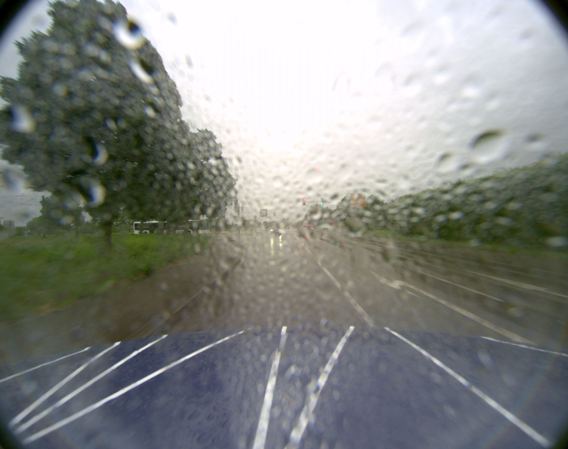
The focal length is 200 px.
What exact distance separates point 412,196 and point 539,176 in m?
9.30

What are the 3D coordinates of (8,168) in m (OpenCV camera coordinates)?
(-6.67, -1.41, 4.81)

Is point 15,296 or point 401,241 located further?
point 401,241

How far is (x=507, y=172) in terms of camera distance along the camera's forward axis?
10146 mm

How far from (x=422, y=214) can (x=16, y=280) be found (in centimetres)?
2012

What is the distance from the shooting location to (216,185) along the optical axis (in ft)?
51.8

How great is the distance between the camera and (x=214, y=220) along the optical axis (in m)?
73.7

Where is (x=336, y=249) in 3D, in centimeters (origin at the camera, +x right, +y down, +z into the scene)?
(322, 144, 1242)

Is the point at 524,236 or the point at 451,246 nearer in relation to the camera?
the point at 524,236

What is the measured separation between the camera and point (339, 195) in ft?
111

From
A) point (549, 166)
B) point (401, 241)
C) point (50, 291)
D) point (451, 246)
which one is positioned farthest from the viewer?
point (401, 241)

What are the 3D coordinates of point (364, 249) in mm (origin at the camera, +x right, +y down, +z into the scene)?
(5036, 1437, 12588)

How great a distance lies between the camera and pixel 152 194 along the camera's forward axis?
6.83 m

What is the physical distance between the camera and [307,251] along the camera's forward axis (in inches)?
459

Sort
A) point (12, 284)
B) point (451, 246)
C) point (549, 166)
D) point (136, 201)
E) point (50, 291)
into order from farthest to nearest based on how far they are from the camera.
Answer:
point (451, 246) → point (549, 166) → point (136, 201) → point (12, 284) → point (50, 291)

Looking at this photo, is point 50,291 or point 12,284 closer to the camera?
point 50,291

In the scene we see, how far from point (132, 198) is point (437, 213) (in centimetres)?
1719

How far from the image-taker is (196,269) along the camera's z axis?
22.7ft

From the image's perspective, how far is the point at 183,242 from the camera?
13.7 meters

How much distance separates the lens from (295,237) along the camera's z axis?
22879 mm

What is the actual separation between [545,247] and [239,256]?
43.7ft

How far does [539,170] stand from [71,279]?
54.2 feet

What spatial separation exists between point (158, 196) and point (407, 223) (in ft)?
61.7
